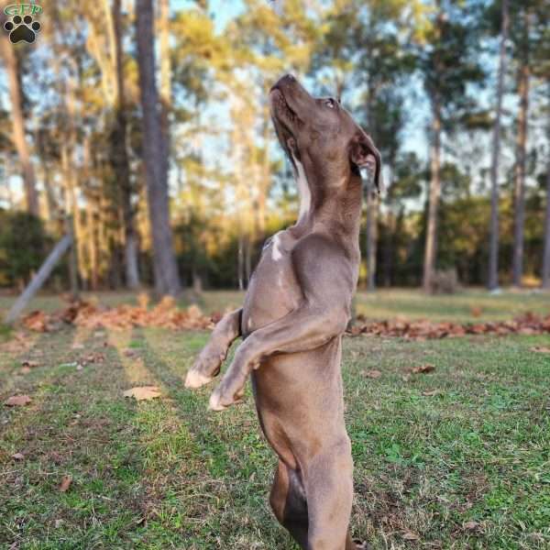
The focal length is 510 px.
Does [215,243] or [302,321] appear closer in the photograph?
[302,321]

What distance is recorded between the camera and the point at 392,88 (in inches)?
1094

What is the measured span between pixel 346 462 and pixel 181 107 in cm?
3266

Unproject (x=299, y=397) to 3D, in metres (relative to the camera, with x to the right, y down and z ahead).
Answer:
(0.10, 0.50, 2.10)

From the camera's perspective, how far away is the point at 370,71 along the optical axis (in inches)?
1035

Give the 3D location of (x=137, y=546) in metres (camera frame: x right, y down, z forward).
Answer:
(-0.75, 1.48, 2.78)

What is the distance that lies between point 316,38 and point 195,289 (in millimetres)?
15699

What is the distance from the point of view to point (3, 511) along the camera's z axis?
9.87 ft

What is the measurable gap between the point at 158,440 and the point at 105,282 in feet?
87.3

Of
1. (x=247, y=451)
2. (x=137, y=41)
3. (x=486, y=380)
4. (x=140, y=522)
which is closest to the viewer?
(x=140, y=522)

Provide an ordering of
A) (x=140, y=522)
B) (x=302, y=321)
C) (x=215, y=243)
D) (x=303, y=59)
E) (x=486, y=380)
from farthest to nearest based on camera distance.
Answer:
(x=215, y=243) → (x=303, y=59) → (x=486, y=380) → (x=140, y=522) → (x=302, y=321)

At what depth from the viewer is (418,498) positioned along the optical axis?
312cm

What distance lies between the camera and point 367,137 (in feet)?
7.46

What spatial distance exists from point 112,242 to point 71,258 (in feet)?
65.9

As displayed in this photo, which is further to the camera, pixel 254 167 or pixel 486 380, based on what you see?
pixel 254 167

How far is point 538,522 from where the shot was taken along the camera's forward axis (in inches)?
114

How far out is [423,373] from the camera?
504 centimetres

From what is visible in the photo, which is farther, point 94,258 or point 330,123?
point 94,258

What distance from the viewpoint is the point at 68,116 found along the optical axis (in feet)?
92.2

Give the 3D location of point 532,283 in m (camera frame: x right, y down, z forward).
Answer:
(15.69, 0.53, 31.22)

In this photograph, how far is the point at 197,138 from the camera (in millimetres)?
34688

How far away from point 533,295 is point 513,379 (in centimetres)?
1620

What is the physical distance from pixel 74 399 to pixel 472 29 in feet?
83.8
